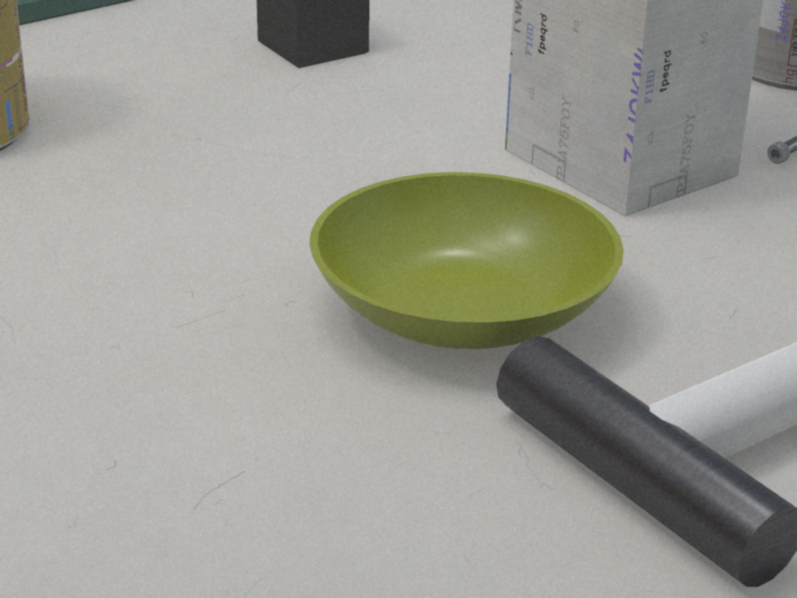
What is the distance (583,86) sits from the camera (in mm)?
651

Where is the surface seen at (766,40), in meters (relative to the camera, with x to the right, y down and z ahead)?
(0.179, -0.126, 0.765)

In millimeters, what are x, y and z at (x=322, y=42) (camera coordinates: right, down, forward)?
(-38, -128, 785)

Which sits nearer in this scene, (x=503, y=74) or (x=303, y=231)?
(x=303, y=231)

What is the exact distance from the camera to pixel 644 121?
63.5 cm

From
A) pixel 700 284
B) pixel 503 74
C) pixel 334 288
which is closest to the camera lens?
pixel 334 288

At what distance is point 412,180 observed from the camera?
617 millimetres

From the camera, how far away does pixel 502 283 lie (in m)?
0.596

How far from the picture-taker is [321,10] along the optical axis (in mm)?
776

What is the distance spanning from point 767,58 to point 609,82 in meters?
0.164

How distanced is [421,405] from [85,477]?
114 mm

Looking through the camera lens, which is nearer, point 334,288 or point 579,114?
point 334,288

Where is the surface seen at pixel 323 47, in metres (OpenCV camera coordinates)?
(-0.038, -0.125, 0.787)

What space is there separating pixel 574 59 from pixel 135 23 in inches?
11.21

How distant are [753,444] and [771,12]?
316mm

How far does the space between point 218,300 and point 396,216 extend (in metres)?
0.078

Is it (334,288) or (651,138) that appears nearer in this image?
(334,288)

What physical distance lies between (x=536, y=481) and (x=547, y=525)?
22 millimetres

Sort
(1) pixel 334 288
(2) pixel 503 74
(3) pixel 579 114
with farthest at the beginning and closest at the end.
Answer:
(2) pixel 503 74 → (3) pixel 579 114 → (1) pixel 334 288

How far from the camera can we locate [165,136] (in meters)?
0.714

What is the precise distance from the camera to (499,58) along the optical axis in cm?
80.2

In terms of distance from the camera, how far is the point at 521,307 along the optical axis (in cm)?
58.1

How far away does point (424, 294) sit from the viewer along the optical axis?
588 millimetres
